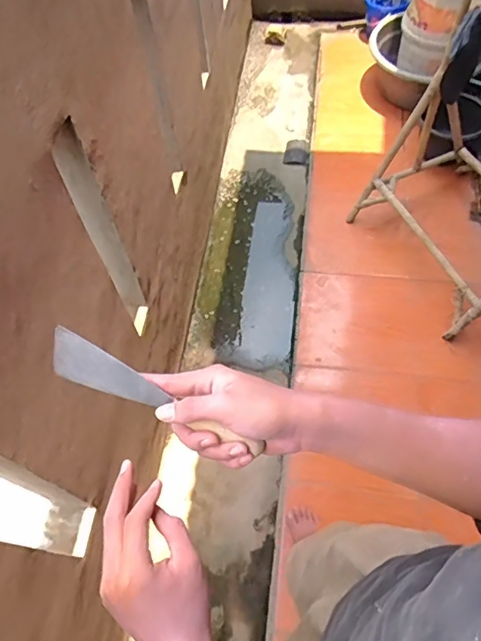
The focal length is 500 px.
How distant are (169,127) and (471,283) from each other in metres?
1.229

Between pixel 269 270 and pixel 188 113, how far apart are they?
0.651 m

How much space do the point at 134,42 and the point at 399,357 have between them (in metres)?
1.243

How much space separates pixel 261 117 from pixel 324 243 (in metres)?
0.737

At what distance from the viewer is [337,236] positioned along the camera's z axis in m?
2.021

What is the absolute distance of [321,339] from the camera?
5.784 ft

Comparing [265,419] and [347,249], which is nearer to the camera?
[265,419]

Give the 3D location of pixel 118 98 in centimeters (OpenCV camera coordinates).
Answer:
(-24.1, -43.7, 98.2)

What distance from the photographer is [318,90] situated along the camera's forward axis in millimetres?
2339

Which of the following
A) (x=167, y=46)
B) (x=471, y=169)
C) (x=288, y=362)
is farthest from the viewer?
(x=471, y=169)

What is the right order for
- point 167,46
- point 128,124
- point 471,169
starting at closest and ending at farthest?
point 128,124 → point 167,46 → point 471,169

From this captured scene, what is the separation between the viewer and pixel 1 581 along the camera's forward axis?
28.35 inches

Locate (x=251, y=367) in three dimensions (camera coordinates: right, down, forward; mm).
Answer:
(38, 164, 1727)

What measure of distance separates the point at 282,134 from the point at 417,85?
1.955 ft

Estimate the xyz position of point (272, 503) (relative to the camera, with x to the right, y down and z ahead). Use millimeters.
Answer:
(99, 562, 1522)

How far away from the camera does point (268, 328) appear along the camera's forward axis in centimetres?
181.3

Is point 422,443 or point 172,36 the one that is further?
point 172,36

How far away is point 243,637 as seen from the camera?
137.1 cm

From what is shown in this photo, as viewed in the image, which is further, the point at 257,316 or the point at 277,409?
the point at 257,316

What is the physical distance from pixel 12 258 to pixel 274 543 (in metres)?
1.172

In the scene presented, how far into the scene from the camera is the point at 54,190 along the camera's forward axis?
0.777m

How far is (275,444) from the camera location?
443 millimetres

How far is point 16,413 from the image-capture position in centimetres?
72.7
